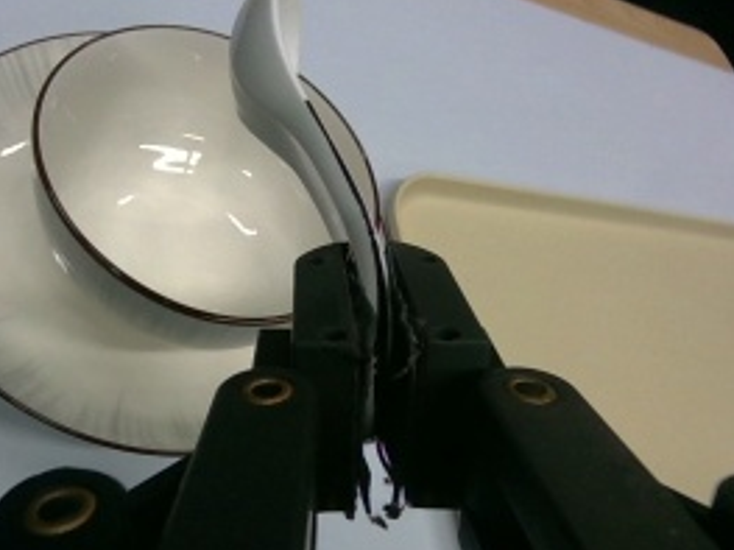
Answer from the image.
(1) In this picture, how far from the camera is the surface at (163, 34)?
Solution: About 7.9 inches.
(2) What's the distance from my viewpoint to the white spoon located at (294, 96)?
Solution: About 4.3 inches.
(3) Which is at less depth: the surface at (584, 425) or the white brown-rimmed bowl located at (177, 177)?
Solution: The surface at (584, 425).
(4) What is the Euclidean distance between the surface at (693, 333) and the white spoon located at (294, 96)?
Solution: About 14.7 inches.
